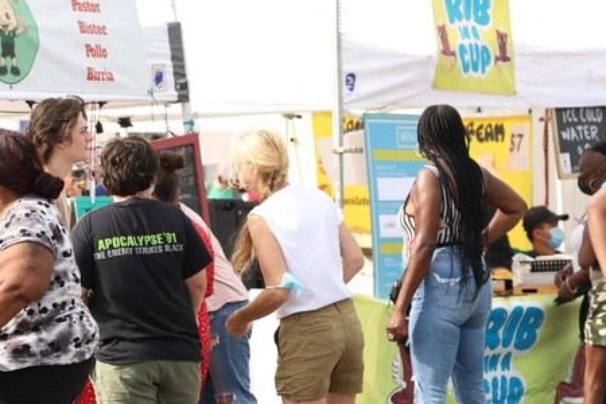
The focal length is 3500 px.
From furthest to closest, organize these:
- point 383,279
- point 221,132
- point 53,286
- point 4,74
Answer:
point 221,132 → point 383,279 → point 4,74 → point 53,286

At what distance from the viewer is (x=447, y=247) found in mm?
17070

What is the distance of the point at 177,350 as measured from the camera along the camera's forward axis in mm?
13618

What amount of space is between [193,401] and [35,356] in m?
1.71

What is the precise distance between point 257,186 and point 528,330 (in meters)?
7.07

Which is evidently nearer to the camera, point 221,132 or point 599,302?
point 599,302

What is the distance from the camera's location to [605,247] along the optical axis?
12.3 metres

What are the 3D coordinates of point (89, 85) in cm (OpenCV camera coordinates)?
(-122, -66, 1995)

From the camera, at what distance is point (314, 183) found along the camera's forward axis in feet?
102

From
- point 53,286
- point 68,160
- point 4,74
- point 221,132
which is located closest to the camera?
point 53,286

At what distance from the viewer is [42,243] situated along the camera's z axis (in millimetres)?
12397

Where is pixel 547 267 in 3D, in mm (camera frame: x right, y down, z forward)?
(1597, 427, 22860)

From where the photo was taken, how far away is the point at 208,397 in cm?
1821

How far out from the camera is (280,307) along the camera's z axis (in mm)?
14318

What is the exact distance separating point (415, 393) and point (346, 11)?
641 centimetres

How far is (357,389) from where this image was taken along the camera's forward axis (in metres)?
14.4

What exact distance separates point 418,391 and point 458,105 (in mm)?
8259

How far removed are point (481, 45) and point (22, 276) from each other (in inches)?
497

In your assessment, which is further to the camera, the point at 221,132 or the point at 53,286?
the point at 221,132

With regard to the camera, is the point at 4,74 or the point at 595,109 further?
the point at 595,109

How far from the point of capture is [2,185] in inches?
496

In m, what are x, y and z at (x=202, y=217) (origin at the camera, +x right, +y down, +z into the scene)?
(-0.57, 0.09, 19.85)

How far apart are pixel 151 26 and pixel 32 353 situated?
9019mm
